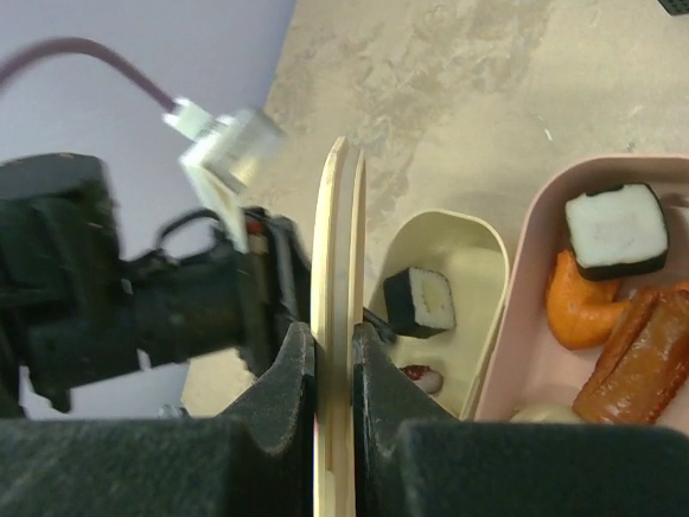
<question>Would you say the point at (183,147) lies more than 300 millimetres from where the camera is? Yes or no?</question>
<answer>Yes.</answer>
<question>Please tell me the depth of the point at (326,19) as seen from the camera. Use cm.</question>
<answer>57.2 centimetres.</answer>
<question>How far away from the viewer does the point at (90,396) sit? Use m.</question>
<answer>0.648 metres.</answer>
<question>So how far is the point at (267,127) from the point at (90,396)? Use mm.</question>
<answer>531 millimetres.</answer>
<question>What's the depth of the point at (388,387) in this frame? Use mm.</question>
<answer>94 millimetres.</answer>
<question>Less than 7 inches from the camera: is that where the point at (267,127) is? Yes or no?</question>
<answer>No.</answer>
